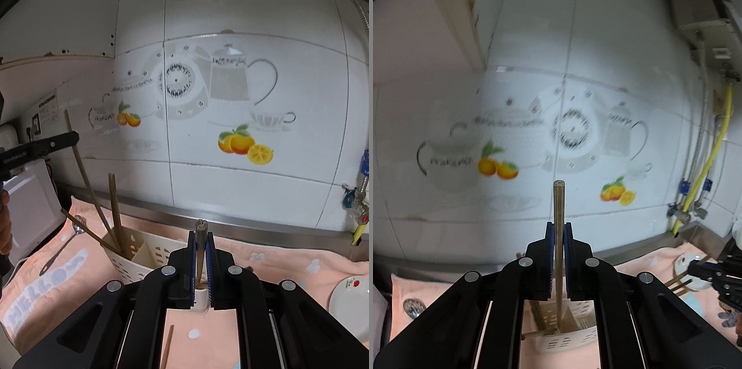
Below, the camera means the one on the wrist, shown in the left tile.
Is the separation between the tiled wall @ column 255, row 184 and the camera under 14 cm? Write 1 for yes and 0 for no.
0
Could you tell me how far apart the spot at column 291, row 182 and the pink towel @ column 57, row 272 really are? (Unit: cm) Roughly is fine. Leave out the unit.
61
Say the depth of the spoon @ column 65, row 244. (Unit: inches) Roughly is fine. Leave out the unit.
17
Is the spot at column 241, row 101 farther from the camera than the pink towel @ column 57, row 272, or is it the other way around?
pink towel @ column 57, row 272
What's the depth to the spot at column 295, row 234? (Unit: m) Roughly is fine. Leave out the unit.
0.30
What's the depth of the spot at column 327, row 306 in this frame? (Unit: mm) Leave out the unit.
207
